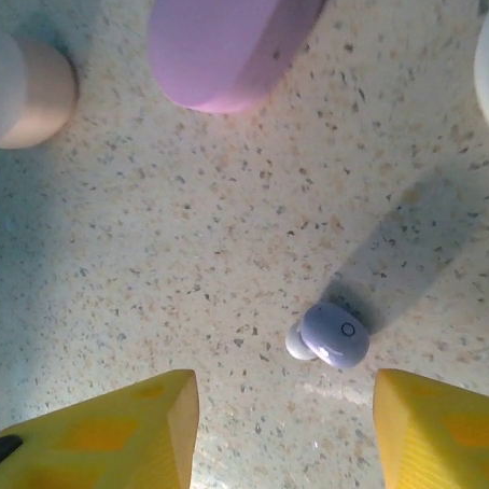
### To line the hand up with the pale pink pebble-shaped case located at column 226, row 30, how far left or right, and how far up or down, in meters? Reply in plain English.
0.015 m left and 0.072 m up in the end effector's frame.

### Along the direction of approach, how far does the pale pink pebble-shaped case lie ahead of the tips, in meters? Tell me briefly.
Around 0.053 m to go.

